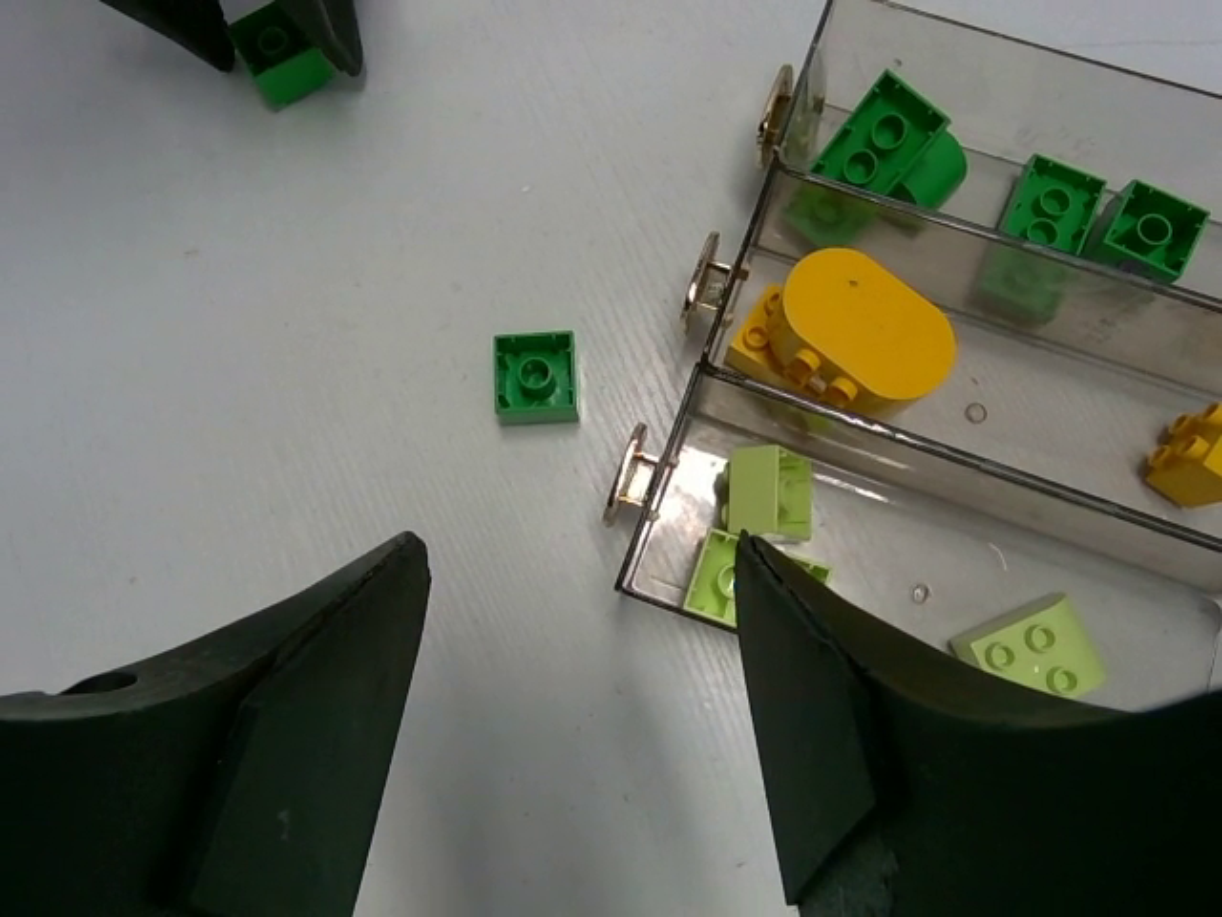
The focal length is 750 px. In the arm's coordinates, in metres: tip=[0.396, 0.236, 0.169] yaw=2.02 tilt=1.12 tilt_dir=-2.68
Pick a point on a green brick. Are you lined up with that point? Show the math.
Green brick: pixel (287, 65)
Where the gripper would land if lowered vertically: (600, 600)
Gap right in the picture ≈ -0.142 m
Gap up in the picture ≈ 0.229 m
Picture right, in the arm's axes = (cos(yaw), sin(yaw)) = (cos(2.02), sin(2.02)) = (-0.434, 0.901)
Picture up, in the arm's axes = (-sin(yaw), cos(yaw)) = (-0.901, -0.434)
Move = gap right × picture right + gap up × picture up = -0.142 × (-0.434, 0.901) + 0.229 × (-0.901, -0.434) = (-0.145, -0.227) m
Goal = tip + move = (0.396, 0.236) + (-0.145, -0.227) = (0.251, 0.009) m
Length of the move = √((-0.145)² + (-0.227)²) = 0.269 m
Lined up (within 0.02 m)? 0.269 ≥ 0.02, so no
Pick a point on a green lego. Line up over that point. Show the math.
Green lego: pixel (531, 363)
Where the gripper would land if lowered vertically: (600, 600)
Gap right in the picture ≈ -0.028 m
Gap up in the picture ≈ 0.091 m
Picture right, in the arm's axes = (cos(yaw), sin(yaw)) = (cos(2.02), sin(2.02)) = (-0.434, 0.901)
Picture up, in the arm's axes = (-sin(yaw), cos(yaw)) = (-0.901, -0.434)
Move = gap right × picture right + gap up × picture up = -0.028 × (-0.434, 0.901) + 0.091 × (-0.901, -0.434) = (-0.070, -0.065) m
Goal = tip + move = (0.396, 0.236) + (-0.070, -0.065) = (0.326, 0.171) m
Length of the move = √((-0.070)² + (-0.065)²) = 0.096 m
Already lined up (within 0.02 m)? 0.096 ≥ 0.02, so no
